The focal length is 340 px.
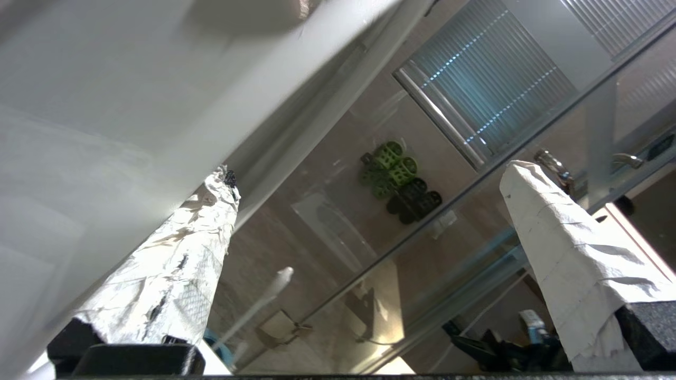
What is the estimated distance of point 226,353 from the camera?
0.78 metres
